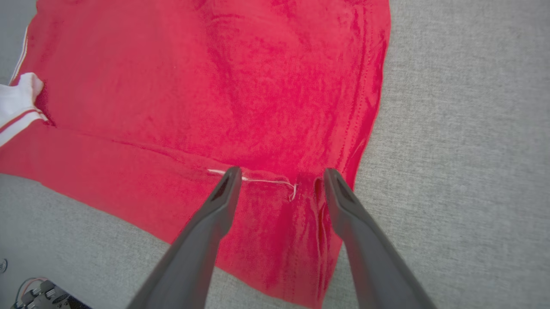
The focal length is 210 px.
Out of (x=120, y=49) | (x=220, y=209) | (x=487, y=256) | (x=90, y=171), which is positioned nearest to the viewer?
(x=220, y=209)

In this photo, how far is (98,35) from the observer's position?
210 mm

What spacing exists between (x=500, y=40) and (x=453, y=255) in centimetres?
14.4

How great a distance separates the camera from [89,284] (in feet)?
0.56

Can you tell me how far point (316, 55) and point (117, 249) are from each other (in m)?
0.21

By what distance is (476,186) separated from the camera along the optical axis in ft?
0.38

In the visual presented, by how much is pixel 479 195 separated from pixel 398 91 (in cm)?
7.6

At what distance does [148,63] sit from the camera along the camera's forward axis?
183 millimetres

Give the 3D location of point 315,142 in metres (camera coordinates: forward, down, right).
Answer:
(0.136, -0.007, 0.027)

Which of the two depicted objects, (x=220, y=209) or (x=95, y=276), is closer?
(x=220, y=209)

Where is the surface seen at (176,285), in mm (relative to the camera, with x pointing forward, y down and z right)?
(55, 36, -26)

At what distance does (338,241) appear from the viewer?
122mm

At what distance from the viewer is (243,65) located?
0.16 meters

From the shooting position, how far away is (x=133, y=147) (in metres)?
0.16

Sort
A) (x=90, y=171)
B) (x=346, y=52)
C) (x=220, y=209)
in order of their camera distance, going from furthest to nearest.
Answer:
(x=90, y=171) → (x=346, y=52) → (x=220, y=209)

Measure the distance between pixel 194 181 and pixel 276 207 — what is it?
0.194 ft

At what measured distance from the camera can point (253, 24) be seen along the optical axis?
162 mm

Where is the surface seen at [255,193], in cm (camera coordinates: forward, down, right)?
(13.9, 2.7, -1.2)

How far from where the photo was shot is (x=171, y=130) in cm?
16.2

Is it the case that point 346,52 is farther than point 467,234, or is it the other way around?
point 346,52

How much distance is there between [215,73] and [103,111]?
0.371 ft

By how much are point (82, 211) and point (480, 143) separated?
0.30 meters
